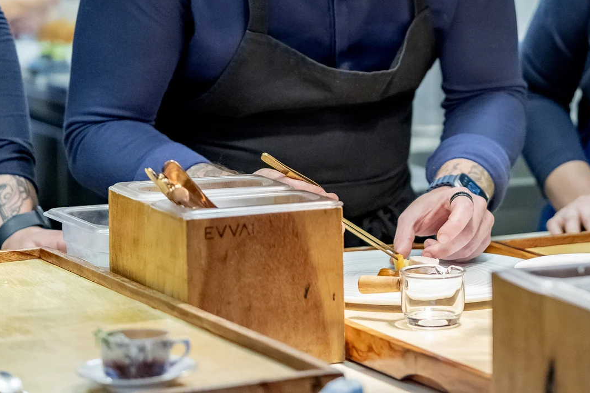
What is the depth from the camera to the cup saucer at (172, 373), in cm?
296.8
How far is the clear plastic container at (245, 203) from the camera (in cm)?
326.5
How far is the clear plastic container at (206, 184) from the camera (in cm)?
335.0
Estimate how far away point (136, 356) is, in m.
2.954
